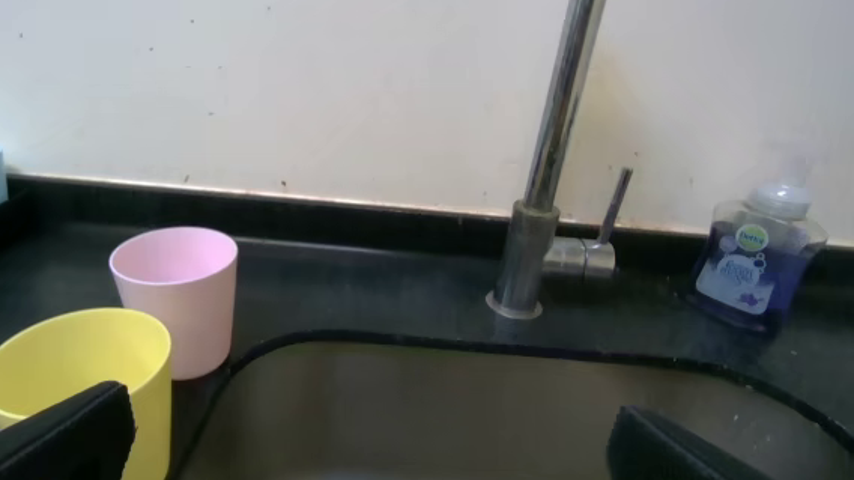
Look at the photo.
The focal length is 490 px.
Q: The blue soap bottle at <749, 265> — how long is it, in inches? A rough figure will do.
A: The true length of the blue soap bottle at <749, 265>, not its pixel size, is 5 in.
